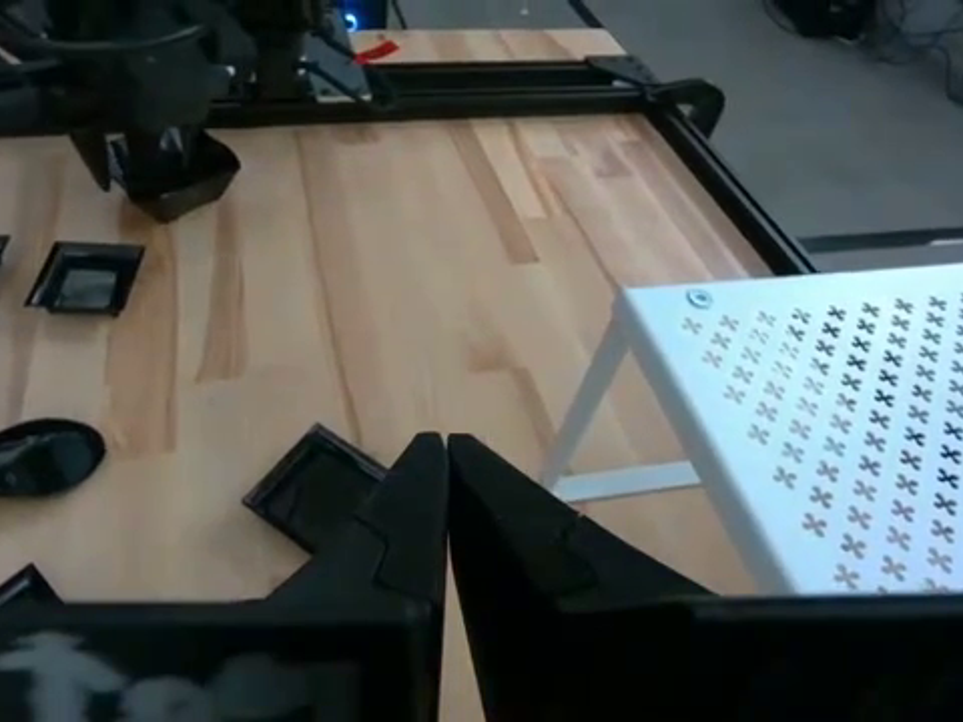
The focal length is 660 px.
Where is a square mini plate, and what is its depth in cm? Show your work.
Position in the image: (91, 269)
Edge pixels: (38, 276), (134, 280)
Apparent span = √((134 - 38)² + (280 - 276)²) = 96 px
Real span ≈ 6.2 cm
Depth = focal length · real span / apparent span = 660 · 6.2 / 96 = 42.6 cm
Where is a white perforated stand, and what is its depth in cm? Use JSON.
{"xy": [845, 382], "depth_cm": 23.2}
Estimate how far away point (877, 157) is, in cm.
227.0
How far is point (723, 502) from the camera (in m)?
0.205
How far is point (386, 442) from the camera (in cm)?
38.1
